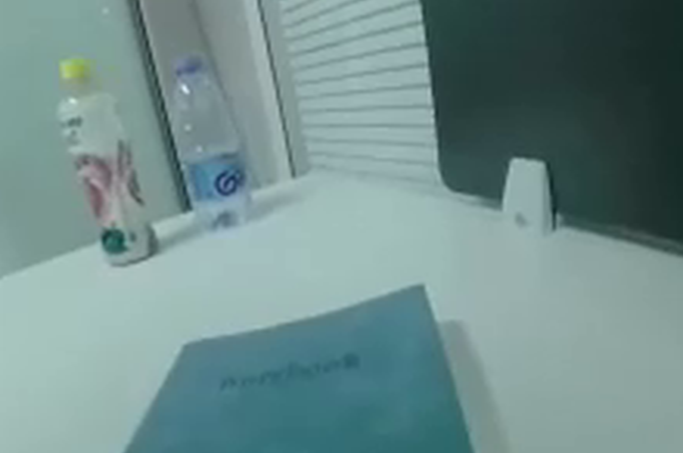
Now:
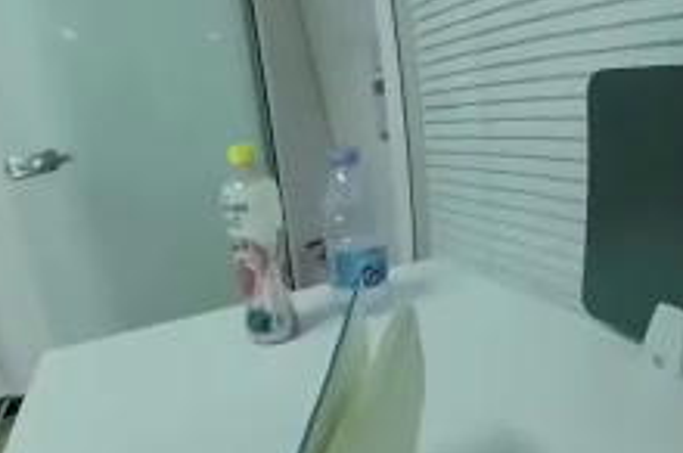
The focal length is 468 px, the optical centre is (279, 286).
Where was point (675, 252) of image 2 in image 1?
[527, 110]
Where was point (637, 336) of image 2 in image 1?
[496, 200]
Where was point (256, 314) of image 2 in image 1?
[109, 235]
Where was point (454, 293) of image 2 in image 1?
[316, 198]
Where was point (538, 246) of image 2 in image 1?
[402, 143]
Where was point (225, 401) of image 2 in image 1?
[73, 320]
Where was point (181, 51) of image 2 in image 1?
[59, 16]
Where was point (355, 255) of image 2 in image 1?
[207, 164]
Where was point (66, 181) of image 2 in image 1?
out of view
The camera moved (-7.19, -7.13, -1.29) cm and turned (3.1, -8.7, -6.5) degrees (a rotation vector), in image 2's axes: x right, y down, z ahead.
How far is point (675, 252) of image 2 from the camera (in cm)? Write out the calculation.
In image 1: (527, 110)
Lens distortion: too large to triangulate
Depth ≈ 31.3 cm
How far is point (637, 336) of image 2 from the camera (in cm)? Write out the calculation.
In image 1: (496, 200)
Lens distortion: too large to triangulate
Depth ≈ 36.5 cm
